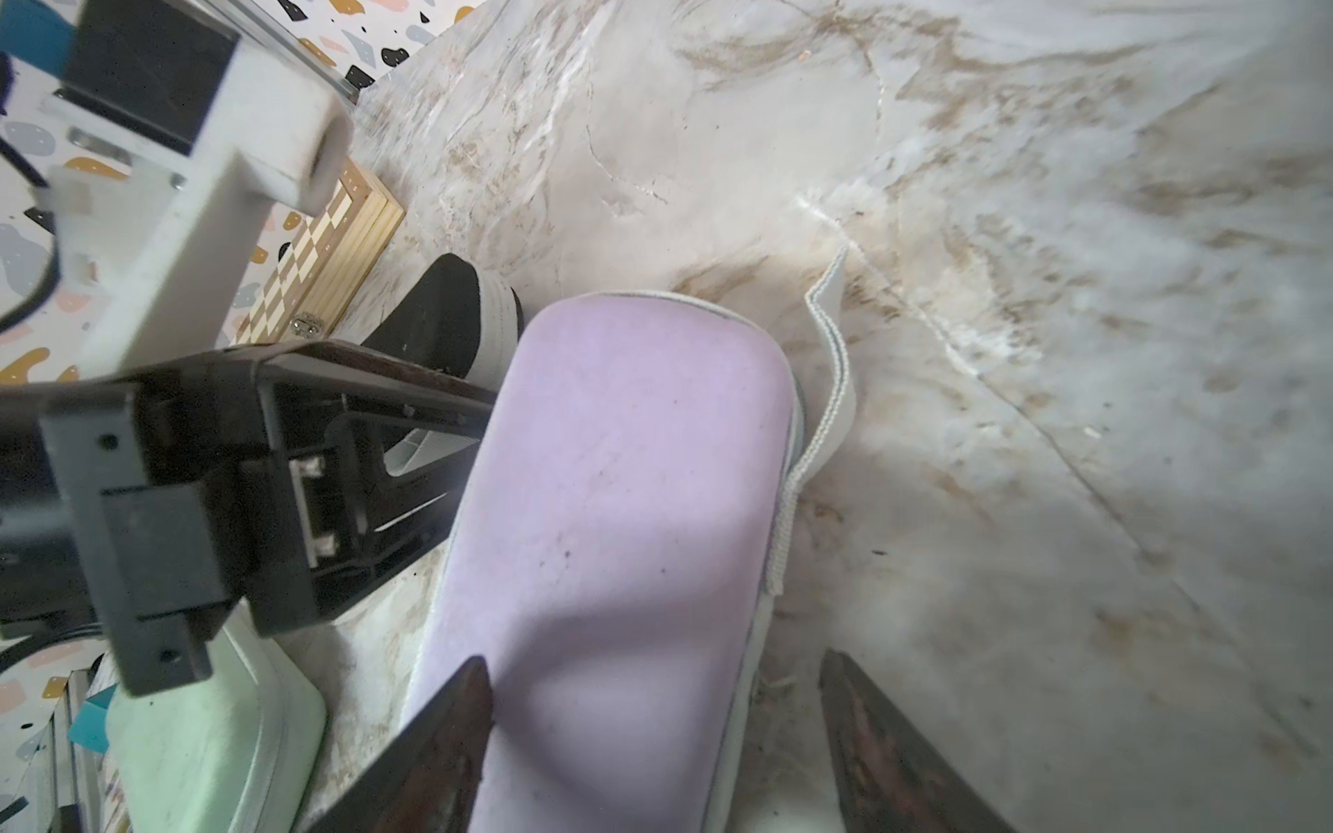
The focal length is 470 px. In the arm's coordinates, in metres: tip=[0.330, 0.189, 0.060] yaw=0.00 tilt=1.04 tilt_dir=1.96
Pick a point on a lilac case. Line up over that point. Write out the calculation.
Lilac case: at (613, 579)
Going straight down, the gripper lands at: (659, 679)
Offset right in the image ~ -0.007 m
Offset up in the image ~ 0.018 m
Image right, in the arm's axes = (cos(yaw), sin(yaw)) = (cos(0.00), sin(0.00)) = (1.000, 0.000)
Image up, in the arm's axes = (-sin(yaw), cos(yaw)) = (0.000, 1.000)
Move = offset right * image right + offset up * image up = -0.007 * (1.000, 0.000) + 0.018 * (0.000, 1.000) = (-0.007, 0.018) m
Goal = tip + move = (0.330, 0.189) + (-0.007, 0.018) = (0.323, 0.207) m
Length of the move = sqrt((-0.007)**2 + 0.018**2) = 0.019 m
Lined up to begin with (within 0.02 m)? 0.019 < 0.02, so yes
